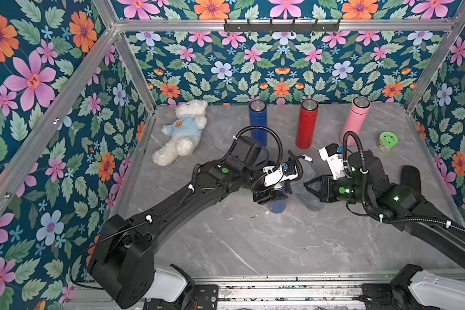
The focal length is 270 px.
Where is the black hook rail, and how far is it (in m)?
(271, 27), 0.935 m
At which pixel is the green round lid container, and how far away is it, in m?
(387, 140), 1.044 m
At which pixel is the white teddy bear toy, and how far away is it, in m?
(182, 134), 1.033 m
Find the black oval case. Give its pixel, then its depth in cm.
(410, 176), 98.8 cm
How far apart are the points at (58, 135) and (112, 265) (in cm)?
48.3
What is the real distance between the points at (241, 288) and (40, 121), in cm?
68.6
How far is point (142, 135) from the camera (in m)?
1.185
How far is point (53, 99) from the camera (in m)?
0.704
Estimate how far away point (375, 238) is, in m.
0.863
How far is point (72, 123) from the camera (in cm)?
78.9
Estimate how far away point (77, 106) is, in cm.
81.1
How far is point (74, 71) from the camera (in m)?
0.787
